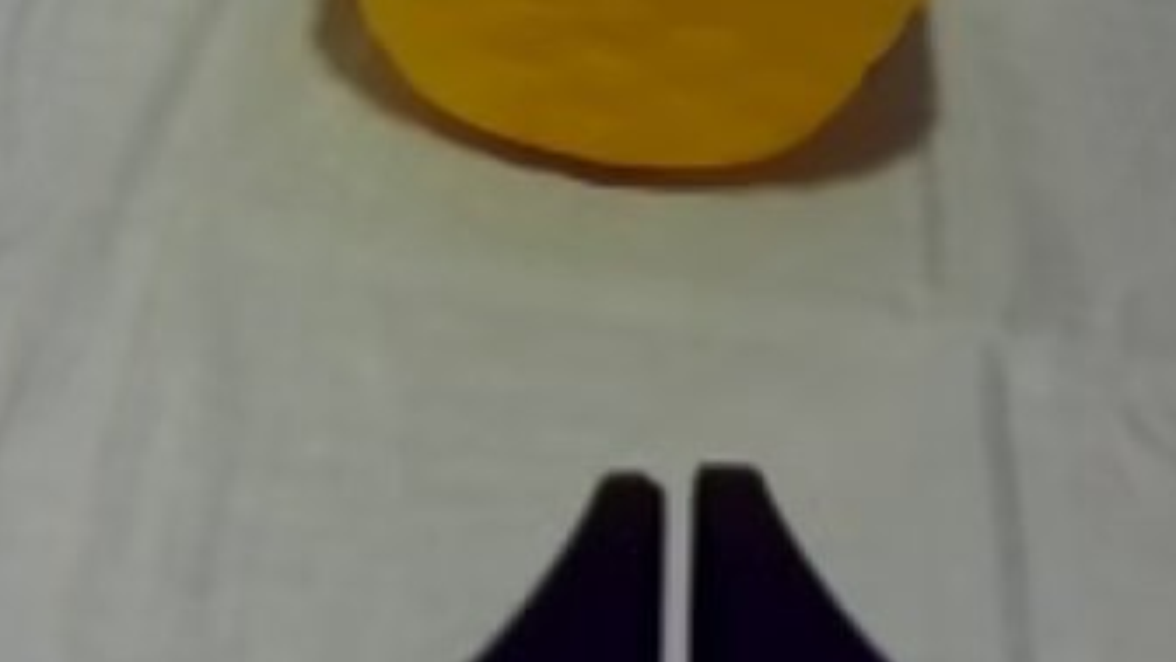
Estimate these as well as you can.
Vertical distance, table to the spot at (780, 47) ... 0.054 meters
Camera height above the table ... 0.260 meters
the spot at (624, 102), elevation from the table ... 0.032 meters
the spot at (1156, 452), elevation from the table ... 0.000 meters
